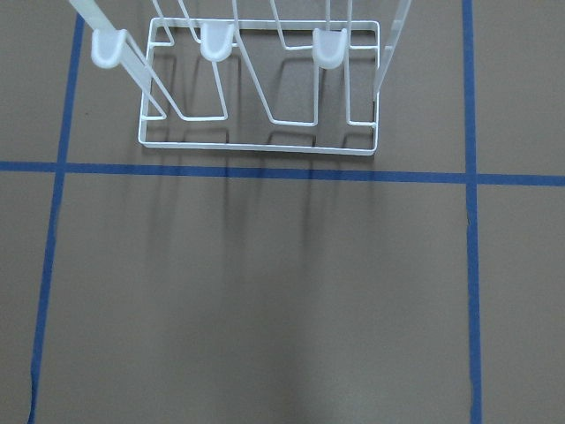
Q: I want to know how far the spot at pixel x=159, y=328 is from the camera. Round it.
A: Close to 15 inches.
Q: the camera and the spot at pixel x=304, y=41 more than 10 inches apart?
A: Yes
Q: I'm wondering how far the spot at pixel x=254, y=306 is from the spot at pixel x=304, y=41. Round it.
A: Approximately 10 inches.
